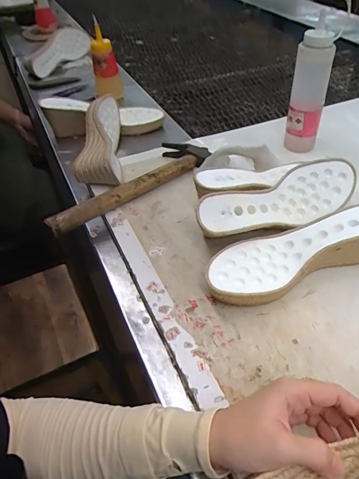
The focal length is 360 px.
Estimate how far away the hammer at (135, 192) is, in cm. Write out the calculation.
Edge pixels: (46, 225), (202, 147)
Real size across the view: about 28.3 cm
Apparent size = sqrt((202 - 46)^2 + (225 - 147)^2) = 174 px
Depth = focal length * real size / apparent size = 360 * 28.3 / 174 = 58.6 cm
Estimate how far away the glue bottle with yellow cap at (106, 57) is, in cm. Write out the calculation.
Edge pixels: (93, 14), (104, 96)
Real size across the view: about 19.0 cm
Apparent size = sqrt((104 - 93)^2 + (96 - 14)^2) = 83 px
Depth = focal length * real size / apparent size = 360 * 19.0 / 83 = 82.4 cm
